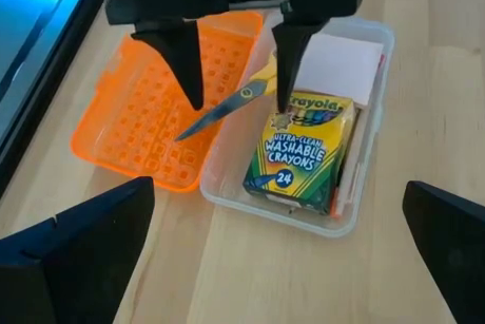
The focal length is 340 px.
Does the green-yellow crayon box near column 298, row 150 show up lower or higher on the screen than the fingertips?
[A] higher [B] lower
A
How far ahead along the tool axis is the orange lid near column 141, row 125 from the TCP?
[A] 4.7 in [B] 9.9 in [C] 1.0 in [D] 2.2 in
B
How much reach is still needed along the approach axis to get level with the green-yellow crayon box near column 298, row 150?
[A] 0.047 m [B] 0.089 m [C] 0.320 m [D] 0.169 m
D
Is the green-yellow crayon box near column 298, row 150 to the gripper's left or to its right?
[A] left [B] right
B
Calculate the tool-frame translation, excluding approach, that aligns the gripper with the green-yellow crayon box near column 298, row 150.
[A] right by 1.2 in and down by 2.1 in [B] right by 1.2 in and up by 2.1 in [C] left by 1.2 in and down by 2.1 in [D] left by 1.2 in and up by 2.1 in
A
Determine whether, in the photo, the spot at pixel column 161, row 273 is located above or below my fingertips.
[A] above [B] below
B
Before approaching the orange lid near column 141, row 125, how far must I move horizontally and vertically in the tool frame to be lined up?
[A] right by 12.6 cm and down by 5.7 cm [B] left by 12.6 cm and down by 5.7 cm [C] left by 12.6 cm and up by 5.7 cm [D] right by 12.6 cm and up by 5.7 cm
B
